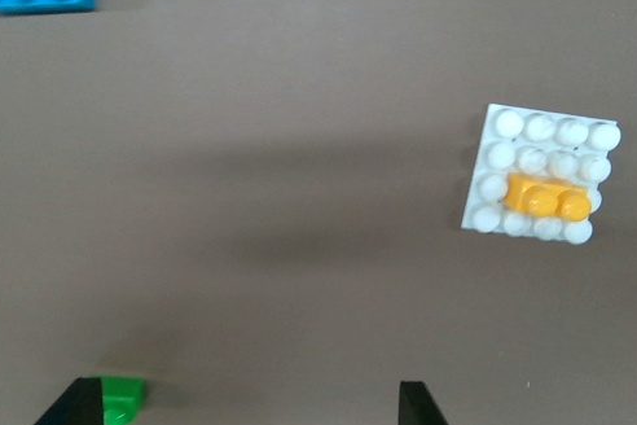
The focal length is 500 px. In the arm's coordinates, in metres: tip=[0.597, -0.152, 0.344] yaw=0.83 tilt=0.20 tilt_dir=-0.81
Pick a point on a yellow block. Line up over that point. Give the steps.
Yellow block: at (535, 196)
Where the gripper would land: (278, 162)
Gap right in the image ≈ 0.237 m
Gap up in the image ≈ -0.025 m
Image right, in the arm's axes = (cos(yaw), sin(yaw)) = (cos(0.83), sin(0.83)) = (0.675, 0.738)
Image up, in the arm's axes = (-sin(yaw), cos(yaw)) = (-0.738, 0.675)
Move = gap right × image right + gap up × image up = 0.237 × (0.675, 0.738) + (-0.025) × (-0.738, 0.675) = (0.178, 0.158) m
New position = tip + move = (0.597, -0.152) + (0.178, 0.158) = (0.775, 0.006) m
Length of the move = √(0.178² + 0.158²) = 0.238 m
Lined up before moving (within 0.02 m)? 0.238 ≥ 0.02, so no
